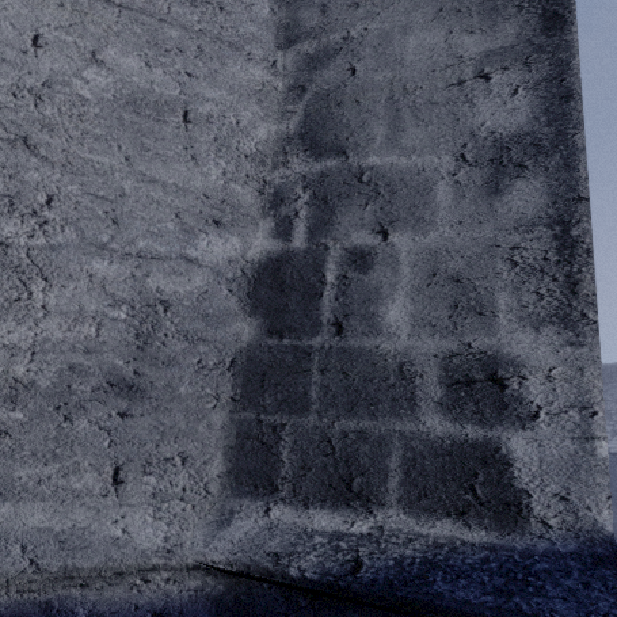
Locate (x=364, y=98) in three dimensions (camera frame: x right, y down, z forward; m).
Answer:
(0.27, -1.01, 2.13)

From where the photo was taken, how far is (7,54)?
1851 mm

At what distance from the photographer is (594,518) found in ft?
4.42

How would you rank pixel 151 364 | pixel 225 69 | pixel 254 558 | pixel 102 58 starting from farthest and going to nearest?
1. pixel 225 69
2. pixel 102 58
3. pixel 151 364
4. pixel 254 558

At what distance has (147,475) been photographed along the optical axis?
170 cm

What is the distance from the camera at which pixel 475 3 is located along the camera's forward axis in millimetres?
2032

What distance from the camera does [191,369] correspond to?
73.2 inches

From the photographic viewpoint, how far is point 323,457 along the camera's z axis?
1.71 meters

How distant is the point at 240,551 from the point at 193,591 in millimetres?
207

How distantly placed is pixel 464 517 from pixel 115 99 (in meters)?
2.23

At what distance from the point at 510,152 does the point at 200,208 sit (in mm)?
1357

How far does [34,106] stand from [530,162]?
2042mm

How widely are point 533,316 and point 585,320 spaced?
6.4 inches

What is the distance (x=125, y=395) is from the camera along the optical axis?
174cm

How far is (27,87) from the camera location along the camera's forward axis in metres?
1.85

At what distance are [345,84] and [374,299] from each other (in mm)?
1142

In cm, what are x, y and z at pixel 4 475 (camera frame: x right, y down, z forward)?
(-108, 59, 153)

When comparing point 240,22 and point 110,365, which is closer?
point 110,365

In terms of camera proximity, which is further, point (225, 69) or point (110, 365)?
point (225, 69)

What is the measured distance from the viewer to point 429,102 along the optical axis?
198cm

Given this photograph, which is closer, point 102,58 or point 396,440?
point 396,440

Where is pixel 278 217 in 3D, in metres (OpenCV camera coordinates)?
(-0.14, -0.44, 2.12)

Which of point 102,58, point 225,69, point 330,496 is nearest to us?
point 330,496
